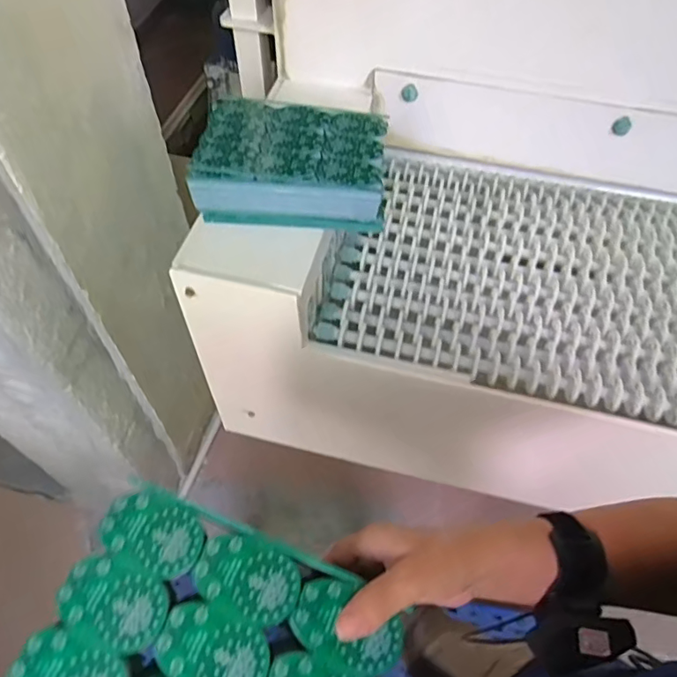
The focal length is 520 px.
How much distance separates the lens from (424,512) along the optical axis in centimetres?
142.1

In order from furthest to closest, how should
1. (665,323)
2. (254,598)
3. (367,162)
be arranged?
(665,323), (367,162), (254,598)

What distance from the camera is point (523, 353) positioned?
0.657m

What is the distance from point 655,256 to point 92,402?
3.125 feet

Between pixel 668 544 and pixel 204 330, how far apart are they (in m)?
0.519

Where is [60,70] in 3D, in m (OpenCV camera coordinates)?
(-0.365, -0.352, 0.683)

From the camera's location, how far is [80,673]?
0.310 metres

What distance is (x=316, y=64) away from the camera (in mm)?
768

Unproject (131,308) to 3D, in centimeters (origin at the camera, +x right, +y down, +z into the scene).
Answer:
(-41.7, -6.1, 104.9)

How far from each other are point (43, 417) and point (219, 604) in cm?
82.7

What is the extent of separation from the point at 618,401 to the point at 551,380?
0.083 metres

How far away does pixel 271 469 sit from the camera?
1.448 m

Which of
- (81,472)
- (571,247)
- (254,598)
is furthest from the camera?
(81,472)

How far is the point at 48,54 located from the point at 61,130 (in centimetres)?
9.1

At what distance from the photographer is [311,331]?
0.662m

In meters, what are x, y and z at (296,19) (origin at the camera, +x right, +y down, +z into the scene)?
(-0.058, -0.445, 0.726)

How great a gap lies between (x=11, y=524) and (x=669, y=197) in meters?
1.990

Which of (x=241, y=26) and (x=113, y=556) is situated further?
(x=241, y=26)

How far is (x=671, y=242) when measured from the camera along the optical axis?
0.764 m

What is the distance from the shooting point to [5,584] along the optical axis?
1.620 m

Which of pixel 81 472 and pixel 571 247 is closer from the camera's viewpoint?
pixel 571 247

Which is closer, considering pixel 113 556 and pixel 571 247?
pixel 113 556

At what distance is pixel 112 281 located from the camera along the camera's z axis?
92.5 cm
